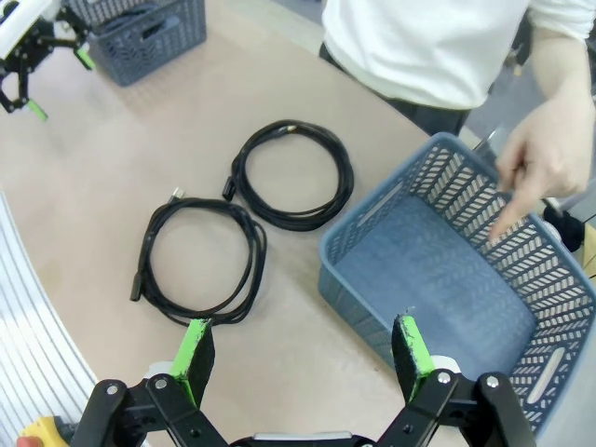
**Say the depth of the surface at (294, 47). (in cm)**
Roughly 58.2 cm

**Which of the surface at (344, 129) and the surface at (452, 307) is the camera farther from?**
The surface at (344, 129)

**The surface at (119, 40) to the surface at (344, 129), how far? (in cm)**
Roughly 39.7 cm

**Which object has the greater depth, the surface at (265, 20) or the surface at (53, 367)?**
The surface at (265, 20)

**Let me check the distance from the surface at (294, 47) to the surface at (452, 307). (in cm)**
Roughly 52.7 cm

